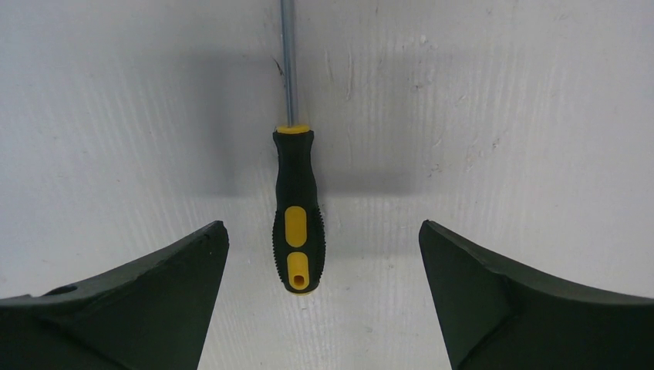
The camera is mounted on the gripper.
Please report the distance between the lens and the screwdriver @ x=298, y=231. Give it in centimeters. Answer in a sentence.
Judging by eye, the screwdriver @ x=298, y=231 is 14.7 cm from the camera.
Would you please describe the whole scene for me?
A screwdriver with a black and yellow handle lies on a plain, pale grey surface with some scuff marks, its metal shaft running out of the top of the picture. Two dark gripper fingers reach in from the lower left and lower right corners, and soft shadows fall across the surface.
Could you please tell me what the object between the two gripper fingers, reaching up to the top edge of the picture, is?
A screwdriver.
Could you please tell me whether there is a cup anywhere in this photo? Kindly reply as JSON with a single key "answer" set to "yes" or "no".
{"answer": "no"}
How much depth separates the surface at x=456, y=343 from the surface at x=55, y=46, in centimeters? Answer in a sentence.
From the camera, the surface at x=55, y=46 is more distant than the surface at x=456, y=343 by 2.8 cm.
